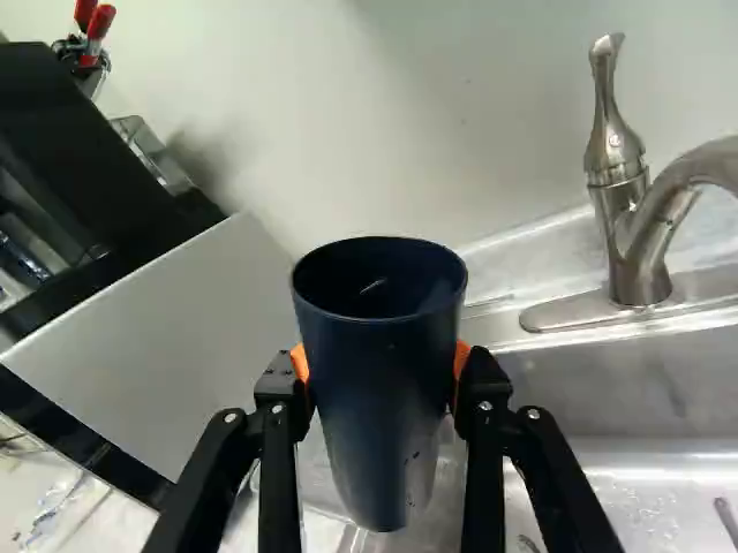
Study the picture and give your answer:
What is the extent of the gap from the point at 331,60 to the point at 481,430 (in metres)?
0.46

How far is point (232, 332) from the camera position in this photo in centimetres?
40.6

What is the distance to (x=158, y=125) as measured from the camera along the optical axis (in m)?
0.52

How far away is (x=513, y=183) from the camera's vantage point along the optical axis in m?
0.39

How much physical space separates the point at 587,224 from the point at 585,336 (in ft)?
0.50

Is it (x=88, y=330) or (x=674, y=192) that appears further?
(x=88, y=330)

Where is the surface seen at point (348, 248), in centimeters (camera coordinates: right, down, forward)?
(-1.7, -2.1, 15.0)

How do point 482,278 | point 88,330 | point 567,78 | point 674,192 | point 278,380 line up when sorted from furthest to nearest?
point 482,278, point 567,78, point 88,330, point 674,192, point 278,380

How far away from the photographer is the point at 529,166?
14.50 inches

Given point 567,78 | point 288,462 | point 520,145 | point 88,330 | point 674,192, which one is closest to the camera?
point 288,462

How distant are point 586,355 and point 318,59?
1.689ft

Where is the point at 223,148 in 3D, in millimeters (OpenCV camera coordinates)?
(-288, -257, 506)

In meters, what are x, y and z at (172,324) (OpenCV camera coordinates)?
(-0.260, 0.047, 0.345)

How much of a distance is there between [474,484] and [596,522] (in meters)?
0.04

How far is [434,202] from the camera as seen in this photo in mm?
438

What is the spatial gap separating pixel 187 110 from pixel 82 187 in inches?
9.87

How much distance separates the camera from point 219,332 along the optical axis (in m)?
0.39

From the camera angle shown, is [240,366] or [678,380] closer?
[678,380]

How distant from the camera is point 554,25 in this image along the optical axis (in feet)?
0.93

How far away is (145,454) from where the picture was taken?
29.5cm

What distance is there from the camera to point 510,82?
12.78 inches

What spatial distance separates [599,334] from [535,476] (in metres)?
0.28

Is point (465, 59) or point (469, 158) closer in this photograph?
point (465, 59)
